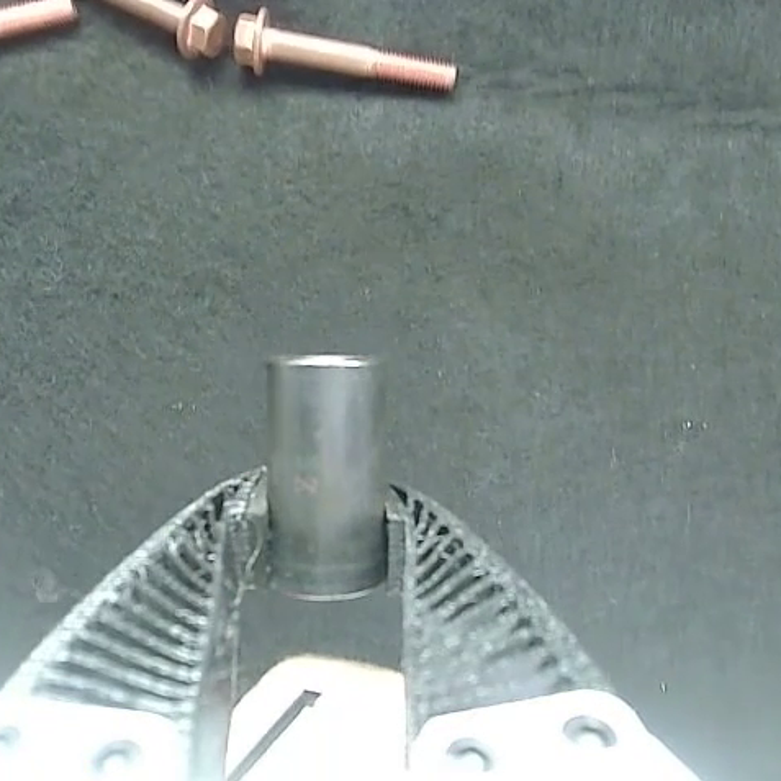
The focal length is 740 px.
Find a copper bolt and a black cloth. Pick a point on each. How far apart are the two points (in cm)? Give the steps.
Copper bolt: at (259, 45), depth ≈ 24.8 cm
Black cloth: at (598, 254), depth ≈ 25.5 cm
Gap across the image ≈ 13.5 cm
Depth gap = 25.5 - 24.8 = 0.7 cm
Total distance = sqrt(gap across the image^2 + depth gap^2) = sqrt(13.5^2 + 0.7^2) = 13.5 cm
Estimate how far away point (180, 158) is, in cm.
26.0
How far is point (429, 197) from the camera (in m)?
0.257
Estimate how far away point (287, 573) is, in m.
0.117
